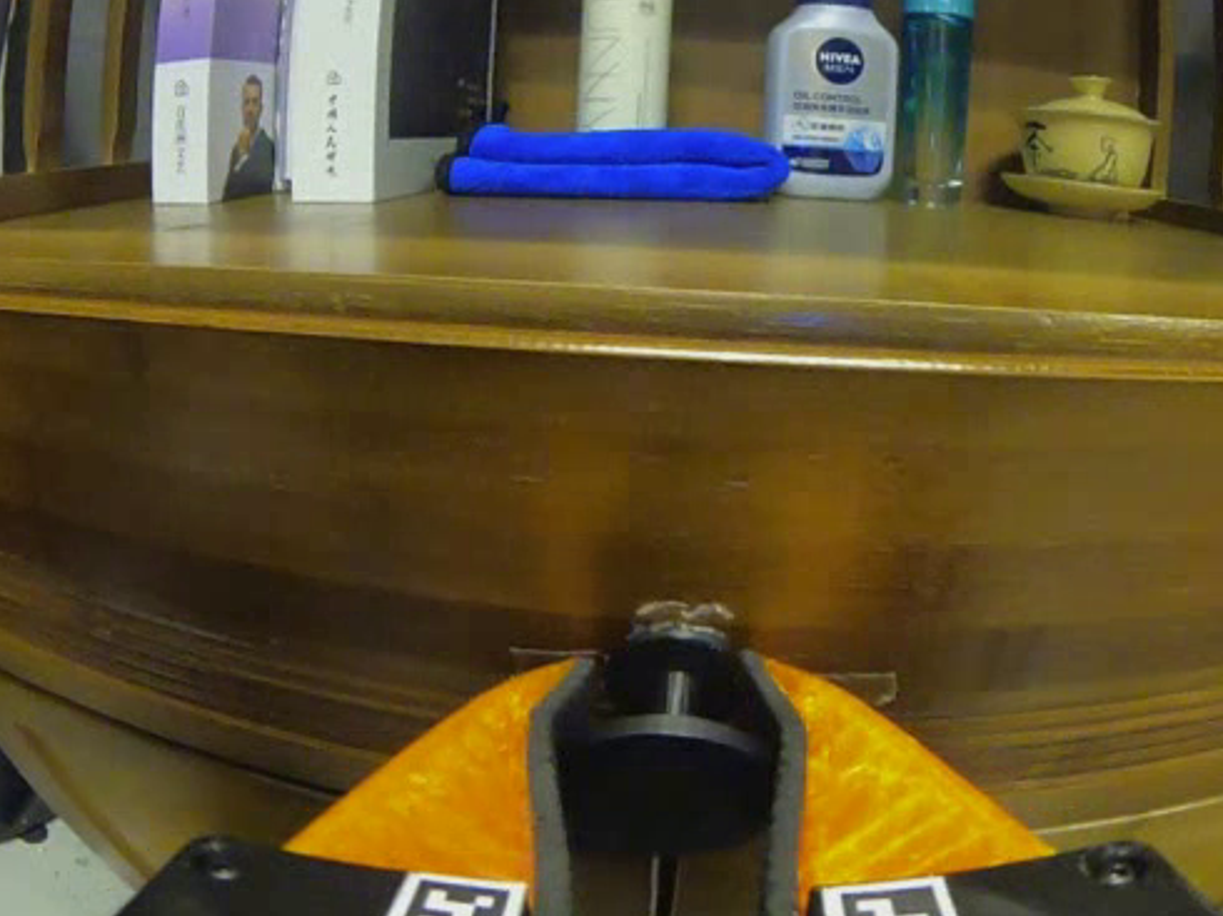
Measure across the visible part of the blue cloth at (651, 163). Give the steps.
Real size ≈ 13.5 cm
Endpoints: (448, 159), (787, 167)
Size in the image = √((787 − 448)² + (167 − 159)²) = 339 px
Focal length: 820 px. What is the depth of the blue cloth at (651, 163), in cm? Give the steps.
Distance from the camera = focal length × real size ÷ size in the image = 820 × 13.5 ÷ 339 = 32.7 cm
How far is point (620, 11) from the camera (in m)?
0.351
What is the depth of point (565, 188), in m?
0.306
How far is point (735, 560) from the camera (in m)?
0.136
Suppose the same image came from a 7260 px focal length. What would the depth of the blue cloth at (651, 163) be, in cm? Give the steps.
Distance from the camera = focal length × real size ÷ size in the image = 7260 × 13.5 ÷ 339 = 289.1 cm
